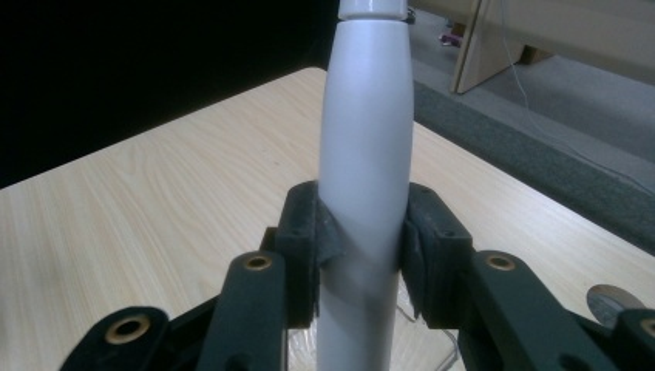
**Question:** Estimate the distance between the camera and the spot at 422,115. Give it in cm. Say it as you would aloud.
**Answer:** One hundred sixty-five centimetres

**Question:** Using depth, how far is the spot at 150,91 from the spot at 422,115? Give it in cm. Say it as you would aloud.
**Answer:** One hundred thirty-one centimetres

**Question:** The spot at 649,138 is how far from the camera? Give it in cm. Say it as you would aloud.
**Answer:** One hundred forty-seven centimetres

